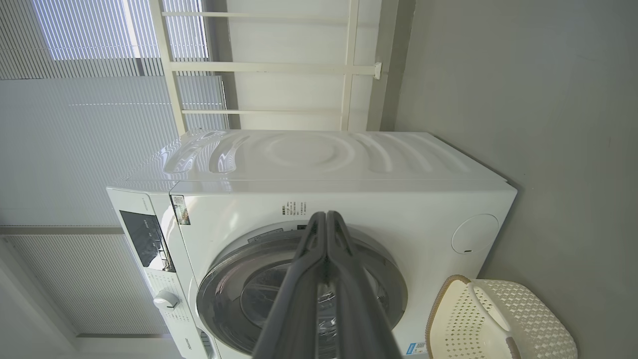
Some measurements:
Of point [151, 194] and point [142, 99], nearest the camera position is point [151, 194].
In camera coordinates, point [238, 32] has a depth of 100.3 centimeters.
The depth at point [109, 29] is 100.8 centimeters.
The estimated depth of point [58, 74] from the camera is 106.2 centimeters.
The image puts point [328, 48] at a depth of 105.7 centimeters.
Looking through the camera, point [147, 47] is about 104.4 centimeters away.
